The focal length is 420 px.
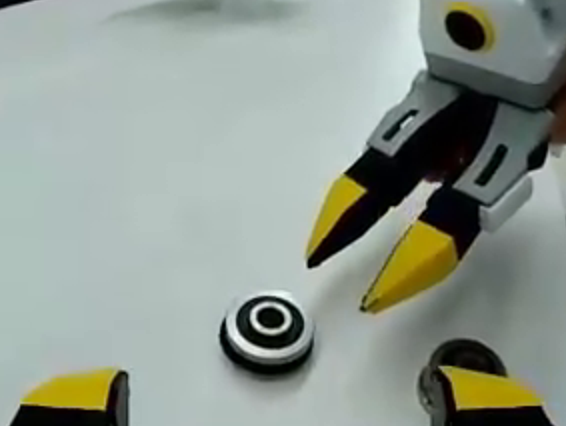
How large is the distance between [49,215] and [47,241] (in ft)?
0.089

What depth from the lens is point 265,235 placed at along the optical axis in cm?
26.7

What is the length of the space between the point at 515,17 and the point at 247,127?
269 mm

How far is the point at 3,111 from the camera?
0.368m

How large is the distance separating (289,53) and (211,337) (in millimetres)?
489

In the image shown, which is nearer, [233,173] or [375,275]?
[375,275]

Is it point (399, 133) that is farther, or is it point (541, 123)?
point (399, 133)

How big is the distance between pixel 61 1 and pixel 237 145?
86.7 centimetres

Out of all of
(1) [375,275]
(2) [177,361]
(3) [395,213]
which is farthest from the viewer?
(3) [395,213]

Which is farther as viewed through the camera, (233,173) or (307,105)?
(307,105)

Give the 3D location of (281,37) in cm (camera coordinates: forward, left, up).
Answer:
(66.2, 0.5, 29.2)

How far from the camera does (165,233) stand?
0.257 m

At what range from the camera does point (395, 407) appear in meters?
0.179

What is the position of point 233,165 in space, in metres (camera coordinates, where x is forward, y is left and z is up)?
(0.327, 0.039, 0.037)

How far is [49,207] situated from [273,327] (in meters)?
0.182

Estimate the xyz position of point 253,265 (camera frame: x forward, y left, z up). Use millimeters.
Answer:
(245, 18, -30)

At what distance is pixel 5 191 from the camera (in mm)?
269

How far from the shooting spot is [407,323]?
220 millimetres

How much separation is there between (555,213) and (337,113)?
0.241 m

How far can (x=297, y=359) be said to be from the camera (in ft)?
0.605

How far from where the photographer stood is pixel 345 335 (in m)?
0.211

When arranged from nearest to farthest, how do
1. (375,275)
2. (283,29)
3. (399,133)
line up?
1. (399,133)
2. (375,275)
3. (283,29)

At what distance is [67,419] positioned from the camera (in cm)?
7.9
